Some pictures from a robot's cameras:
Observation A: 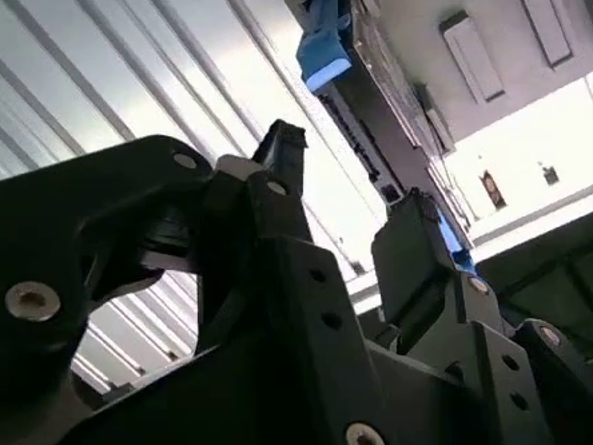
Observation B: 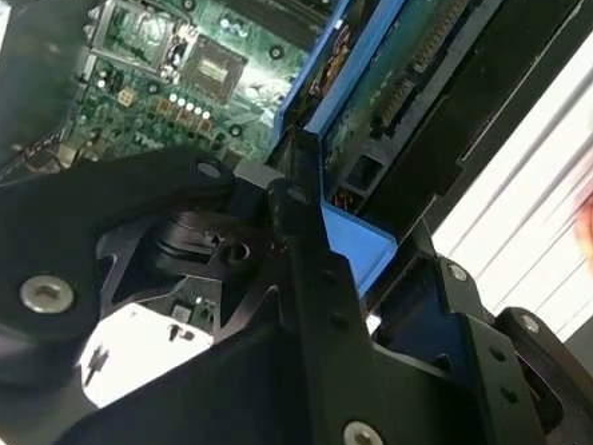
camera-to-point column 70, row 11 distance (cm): 35.0
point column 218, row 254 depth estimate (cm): 11.0
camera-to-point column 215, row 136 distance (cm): 45.2
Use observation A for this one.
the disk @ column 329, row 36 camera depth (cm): 18.1
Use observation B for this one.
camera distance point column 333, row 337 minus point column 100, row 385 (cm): -55.7
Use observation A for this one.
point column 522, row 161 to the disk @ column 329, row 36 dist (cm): 23.8
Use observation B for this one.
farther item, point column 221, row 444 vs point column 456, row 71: point column 456, row 71
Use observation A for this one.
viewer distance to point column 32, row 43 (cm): 34.8
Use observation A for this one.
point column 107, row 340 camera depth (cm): 49.3
